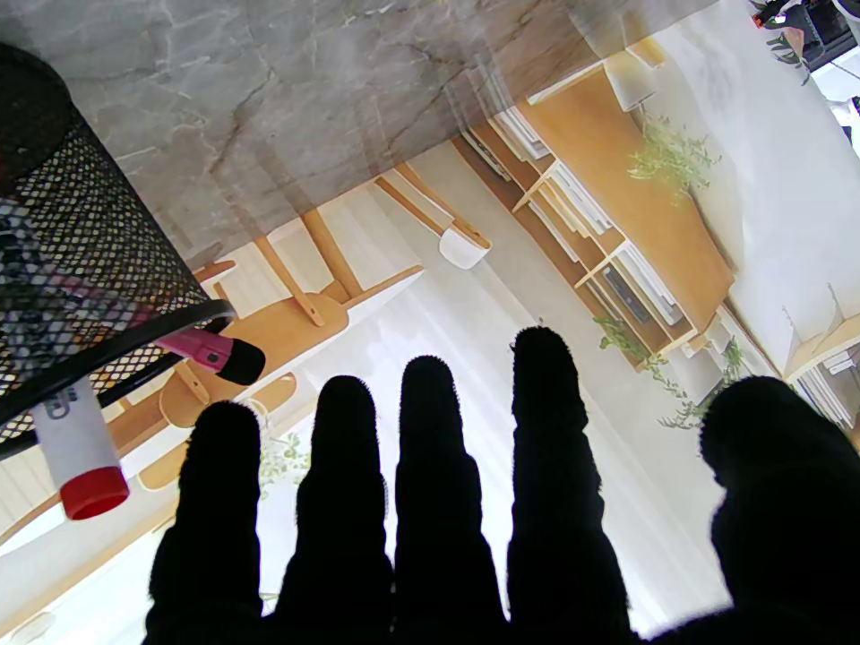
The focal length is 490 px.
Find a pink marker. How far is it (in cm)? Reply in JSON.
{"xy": [212, 350], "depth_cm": 18.3}
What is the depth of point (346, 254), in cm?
48.7
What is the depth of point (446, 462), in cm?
10.9
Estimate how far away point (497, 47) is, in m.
0.38
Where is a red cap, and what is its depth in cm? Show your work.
Position in the image: (94, 494)
Endpoints: (83, 473), (103, 511)
Size in pixels = sqrt((103 - 83)**2 + (511 - 473)**2) = 43 px
Real size ~ 1.0 cm
Distance = focal length * real size / size in pixels = 490 * 1.0 / 43 = 11.4 cm
